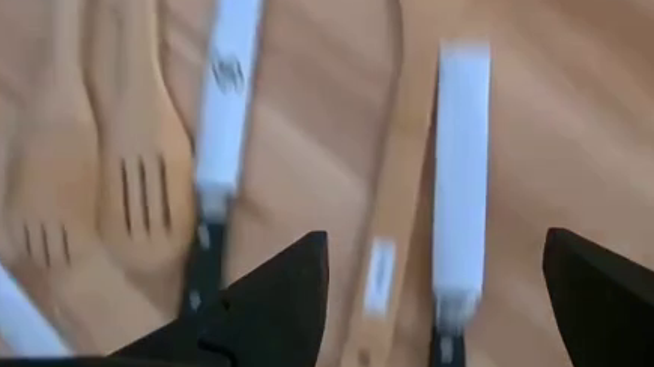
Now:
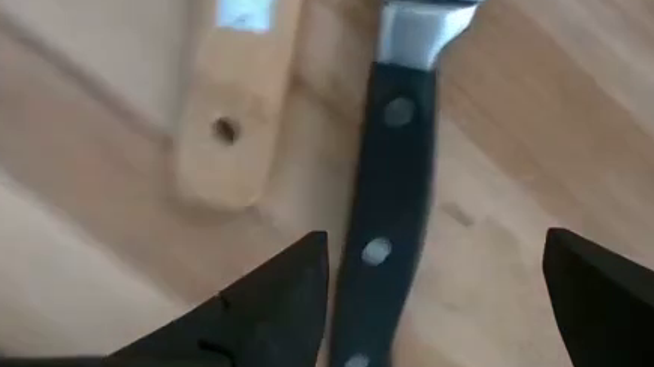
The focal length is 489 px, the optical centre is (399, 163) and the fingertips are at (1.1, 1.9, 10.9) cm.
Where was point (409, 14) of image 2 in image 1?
[448, 297]
